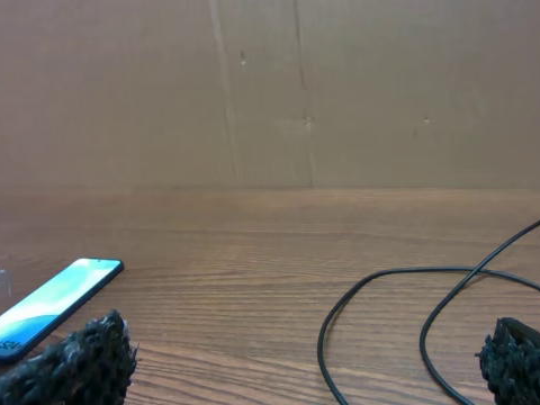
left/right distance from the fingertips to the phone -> It comes to 30.2 centimeters left.
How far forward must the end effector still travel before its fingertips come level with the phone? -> About 22.3 centimeters.
